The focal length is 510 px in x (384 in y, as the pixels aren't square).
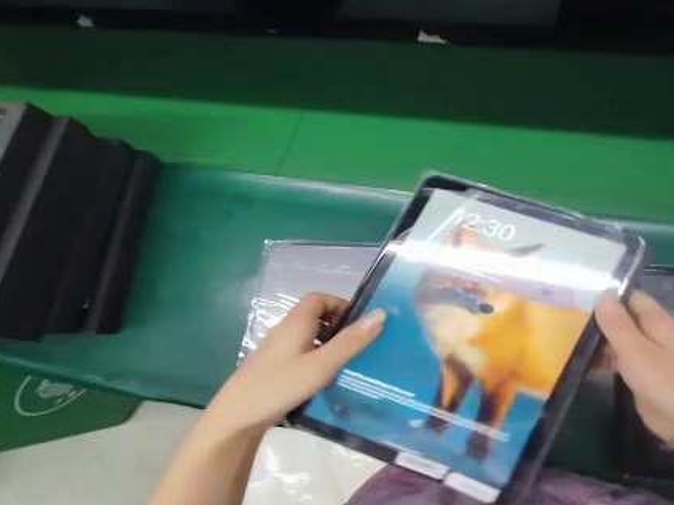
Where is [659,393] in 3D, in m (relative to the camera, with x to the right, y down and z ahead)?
(0.179, 0.103, 0.262)

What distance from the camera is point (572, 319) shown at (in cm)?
31.0

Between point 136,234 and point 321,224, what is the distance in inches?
9.17

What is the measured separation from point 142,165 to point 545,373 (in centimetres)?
56.9

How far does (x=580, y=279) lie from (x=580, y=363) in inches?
2.76

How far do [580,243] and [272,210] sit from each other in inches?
15.46

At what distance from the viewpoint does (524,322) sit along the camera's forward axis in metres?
0.32

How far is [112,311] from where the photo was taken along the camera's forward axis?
2.068ft

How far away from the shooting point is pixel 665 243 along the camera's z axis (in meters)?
0.47

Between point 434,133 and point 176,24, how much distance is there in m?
0.47

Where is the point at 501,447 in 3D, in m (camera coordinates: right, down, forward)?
(0.105, 0.162, 0.311)

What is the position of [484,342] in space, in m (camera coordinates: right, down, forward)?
(0.097, 0.077, 0.322)

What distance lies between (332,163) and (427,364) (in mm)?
388

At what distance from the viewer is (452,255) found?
1.093 feet

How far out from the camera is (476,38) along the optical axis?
0.63 m

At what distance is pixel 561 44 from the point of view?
594mm

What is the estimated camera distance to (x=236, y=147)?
2.183 feet

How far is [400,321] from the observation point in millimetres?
337
